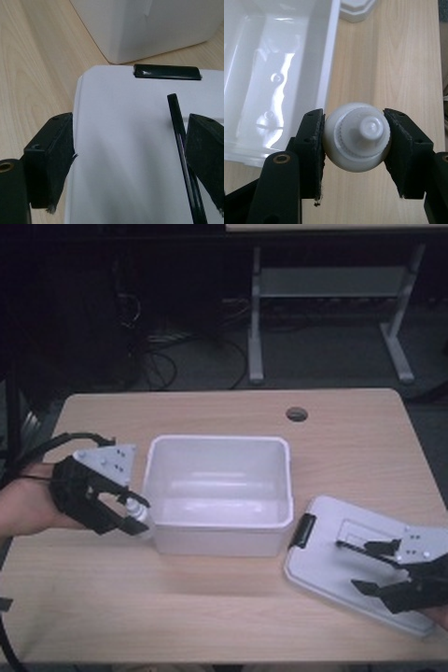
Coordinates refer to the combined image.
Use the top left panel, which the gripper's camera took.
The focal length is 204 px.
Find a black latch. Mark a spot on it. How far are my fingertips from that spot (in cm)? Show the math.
Where the fingertips would meet: pixel (125, 123), depth ≈ 11.2 cm
Black latch: pixel (166, 72), depth ≈ 20.0 cm
Forward = object depth - fingertip depth = 20.0 - 11.2 = 8.8 cm
Right of the fingertips ≈ 4.7 cm
Down from the fingertips ≈ -4.6 cm
Straight-line distance = √(forward² + right² + down²) = √(8.8² + 4.7² + (-4.6)²) = 11.0 cm
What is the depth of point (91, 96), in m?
0.18
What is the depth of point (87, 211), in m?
0.13
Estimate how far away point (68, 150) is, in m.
0.09
